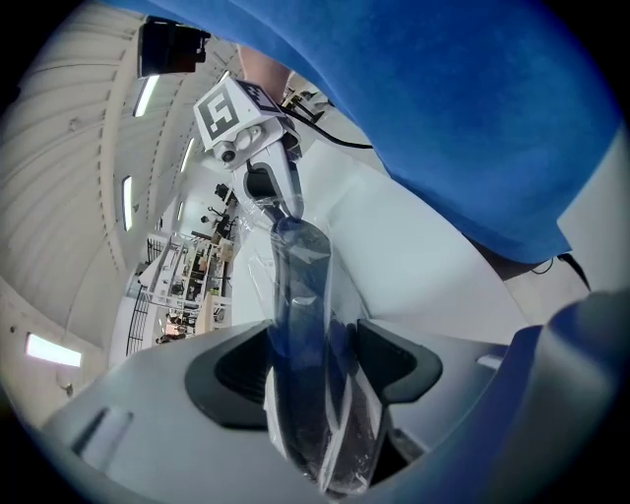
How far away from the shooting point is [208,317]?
1.097 m

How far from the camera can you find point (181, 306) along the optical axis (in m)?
2.918

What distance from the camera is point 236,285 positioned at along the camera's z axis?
0.560 m

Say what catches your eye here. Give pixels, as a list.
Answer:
- dark blue footwear (300, 325)

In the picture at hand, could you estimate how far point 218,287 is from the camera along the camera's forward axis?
143.07 inches

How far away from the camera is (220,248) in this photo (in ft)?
13.152

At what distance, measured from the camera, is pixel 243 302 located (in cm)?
46.9

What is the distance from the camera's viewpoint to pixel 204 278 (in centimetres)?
341.5

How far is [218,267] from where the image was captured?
397.5cm
